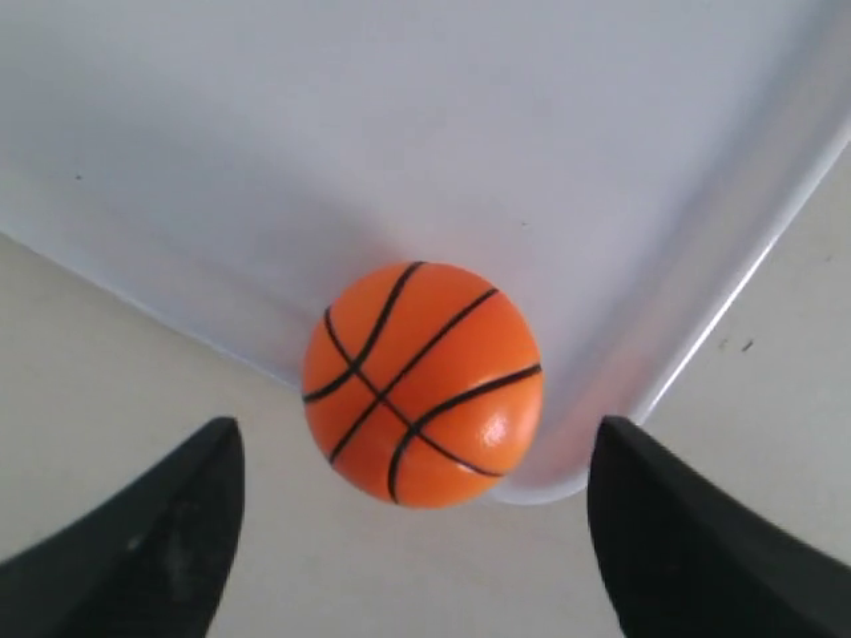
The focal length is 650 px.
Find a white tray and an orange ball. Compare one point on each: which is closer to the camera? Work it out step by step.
White tray: pixel (399, 146), depth ≈ 18.4 cm
Orange ball: pixel (422, 386), depth ≈ 13.9 cm
Compare the depths: 13.9 < 18.4
Answer: orange ball
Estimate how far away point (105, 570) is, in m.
0.070
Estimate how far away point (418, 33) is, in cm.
17.9
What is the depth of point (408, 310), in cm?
14.4
